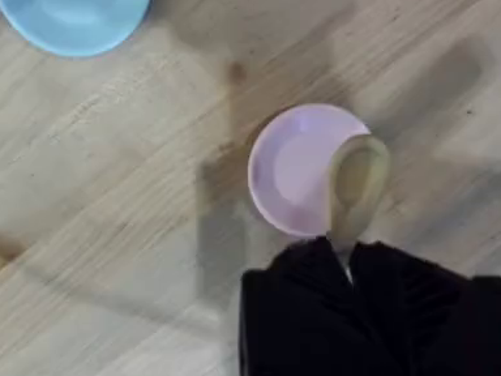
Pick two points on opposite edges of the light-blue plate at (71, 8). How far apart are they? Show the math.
True size ≈ 6.9 cm
Edges: (5, 17), (144, 17)
Apparent size = 144 − 5 = 139 px
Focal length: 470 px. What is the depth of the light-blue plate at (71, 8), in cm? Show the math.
Depth = focal length × true size / apparent size = 470 × 6.9 / 139 = 23.3 cm
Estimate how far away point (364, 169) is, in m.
0.19
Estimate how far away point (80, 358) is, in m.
0.31
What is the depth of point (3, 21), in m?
0.25
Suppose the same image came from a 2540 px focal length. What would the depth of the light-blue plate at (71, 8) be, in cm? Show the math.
Depth = focal length × true size / apparent size = 2540 × 6.9 / 139 = 126.1 cm
